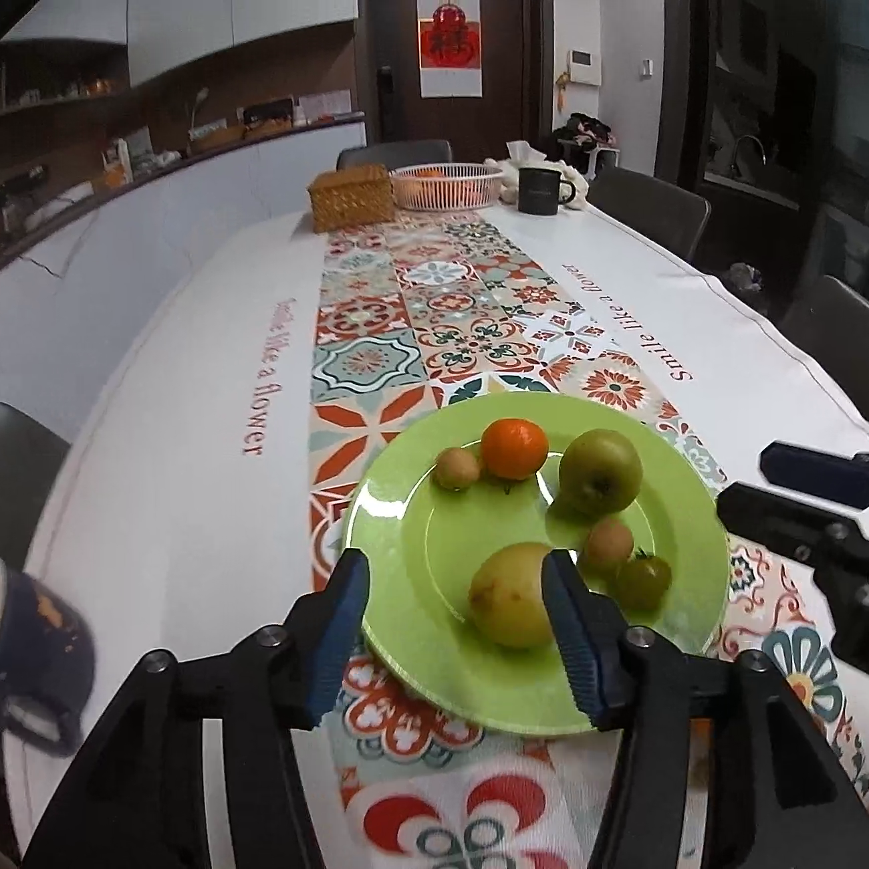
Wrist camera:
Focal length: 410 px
**Question:** A vertical partition drawn in the image halfway between the green tomato at column 644, row 582 and the yellow pear at column 511, row 605 splits the picture in two. Which part holds the yellow pear at column 511, row 605: left or right?
Options: right | left
**Answer:** left

**Question:** With columns numbered from the left edge, is the column shift that would bring the green tomato at column 644, row 582 to the centre positive or negative?
Options: positive | negative
**Answer:** negative

